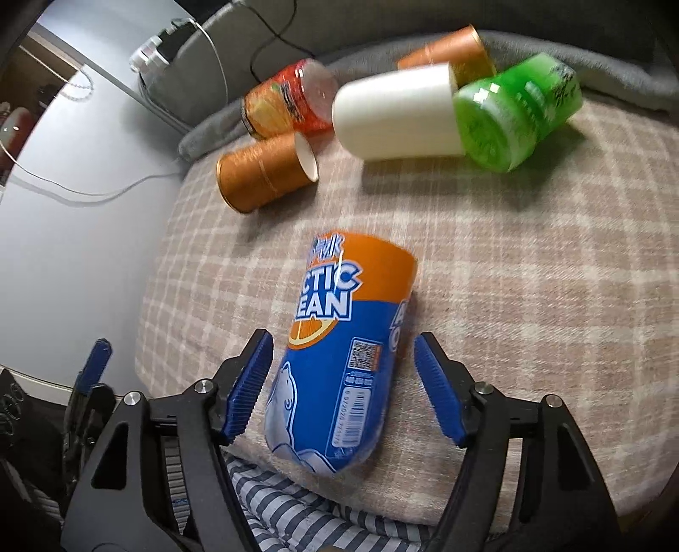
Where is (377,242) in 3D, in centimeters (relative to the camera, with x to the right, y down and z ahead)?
(1.7, -1.3, 12.5)

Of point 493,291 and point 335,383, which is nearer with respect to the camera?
point 335,383

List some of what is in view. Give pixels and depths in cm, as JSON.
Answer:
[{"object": "checked blanket", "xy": [531, 297], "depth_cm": 12.8}]

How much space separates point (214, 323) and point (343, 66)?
0.325 m

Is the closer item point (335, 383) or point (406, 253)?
point (335, 383)

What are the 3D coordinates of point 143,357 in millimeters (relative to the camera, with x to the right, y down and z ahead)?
(-328, 148, 324)

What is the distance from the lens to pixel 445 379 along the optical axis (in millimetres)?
79

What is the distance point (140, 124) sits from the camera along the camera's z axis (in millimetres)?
375

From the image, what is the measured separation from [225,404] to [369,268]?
0.279 feet

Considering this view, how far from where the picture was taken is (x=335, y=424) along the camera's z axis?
4.02 inches

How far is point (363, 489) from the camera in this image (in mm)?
131

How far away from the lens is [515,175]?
15.6 cm

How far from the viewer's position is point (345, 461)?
0.325ft

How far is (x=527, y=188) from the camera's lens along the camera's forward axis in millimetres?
149

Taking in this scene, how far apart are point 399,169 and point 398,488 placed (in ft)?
0.800

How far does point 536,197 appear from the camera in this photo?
0.470ft

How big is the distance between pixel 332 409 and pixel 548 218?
17.8cm

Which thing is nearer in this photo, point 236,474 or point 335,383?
point 335,383
